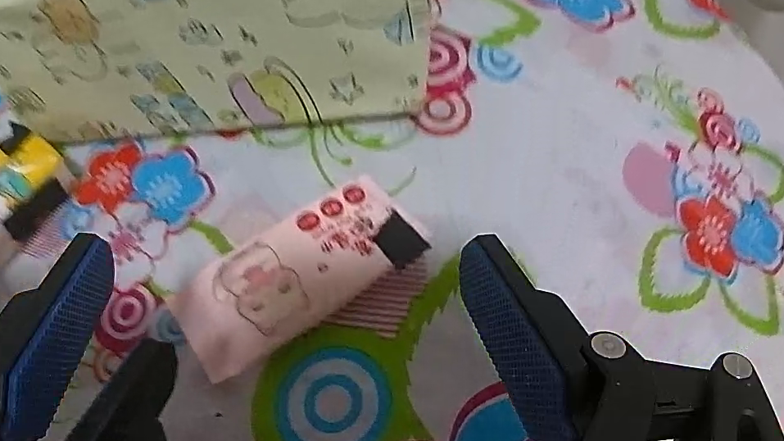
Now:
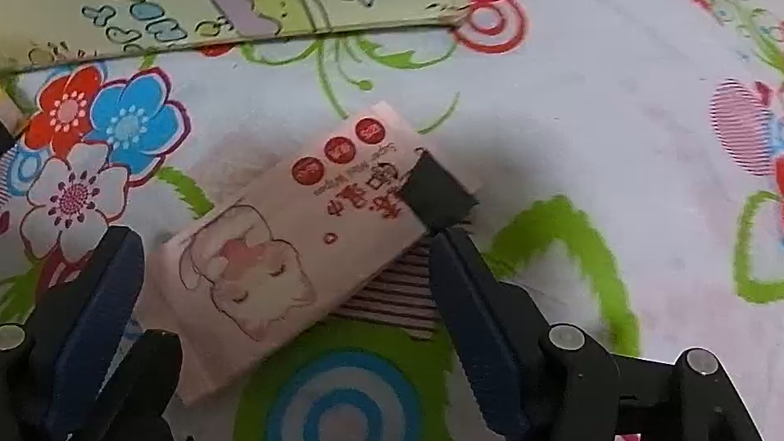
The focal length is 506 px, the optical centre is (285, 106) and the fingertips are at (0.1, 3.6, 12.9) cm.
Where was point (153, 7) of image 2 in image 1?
[187, 100]
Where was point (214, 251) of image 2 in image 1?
[238, 275]
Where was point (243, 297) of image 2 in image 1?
[259, 307]
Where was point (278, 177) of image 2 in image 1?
[285, 226]
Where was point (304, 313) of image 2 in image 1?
[303, 319]
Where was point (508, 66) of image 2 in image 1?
[455, 146]
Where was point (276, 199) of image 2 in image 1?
[284, 240]
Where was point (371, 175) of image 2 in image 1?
[354, 225]
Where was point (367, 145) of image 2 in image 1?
[351, 204]
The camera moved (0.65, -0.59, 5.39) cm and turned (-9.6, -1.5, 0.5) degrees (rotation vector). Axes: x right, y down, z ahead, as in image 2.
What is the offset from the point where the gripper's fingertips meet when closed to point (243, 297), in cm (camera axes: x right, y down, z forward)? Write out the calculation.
Match in image 1: (259, 307)
Lens distortion: small
Without the rotation = (259, 307) rotated by (9.6, 1.5, -0.5) degrees = (275, 214)
Parallax in y = 214 − 297 = -83 px
Pixels from centre = 214 − 106 = 108 px
Depth = (focal length × move down − pixels from centre × move ahead) ÷ parallax = (506 × (-0.59) − 108 × 5.39) ÷ (-83) = (-298.54 − 582.12) ÷ (-83) = -880.66 ÷ (-83) = 10.6 cm
Right of the camera ≈ -0.9 cm
Down from the camera ≈ 4.2 cm
From the fingertips = (right, down, depth) − fingertips = (-0.9, 4.2, 10.6) − (0.1, 3.6, 12.9) = (-1.0, 0.6, -2.3) cm
Between the fingers? yes
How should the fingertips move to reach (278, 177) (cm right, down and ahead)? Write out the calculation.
Match in image 1: (285, 226)
Lens distortion: too large to triangulate
Depth by eye ≈ 13.2 cm
Right of the camera = (x − centre x) × depth ÷ focal length = (278 − 285) × 13.2 ÷ 506 = -0.2 cm
Down from the camera = (y − centre y) × depth ÷ focal length = (177 − 106) × 13.2 ÷ 506 = 1.9 cm
From the fingertips = (right, down, depth) − fingertips = (-0.2, 1.9, 13.2) − (0.1, 3.6, 12.9) = (-0.3, -1.7, 0.3) cm
Between the fingers? maybe
